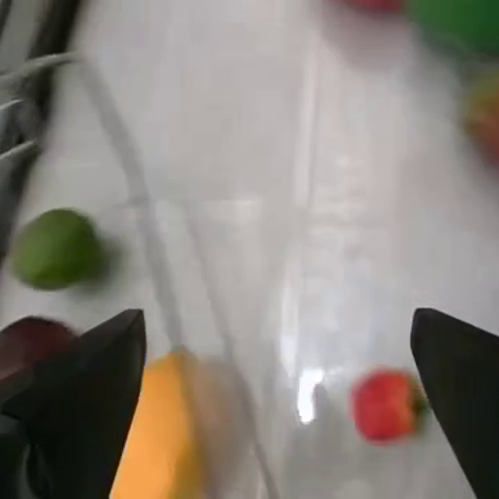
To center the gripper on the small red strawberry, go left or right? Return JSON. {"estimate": "right"}
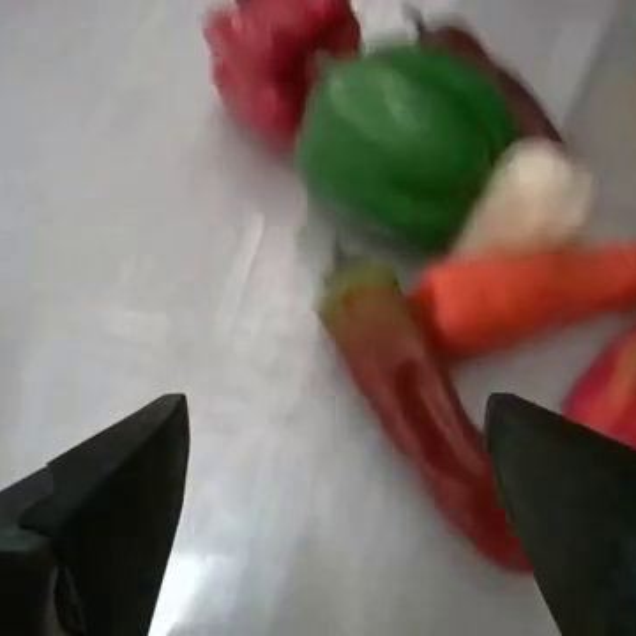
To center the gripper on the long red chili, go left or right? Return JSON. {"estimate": "right"}
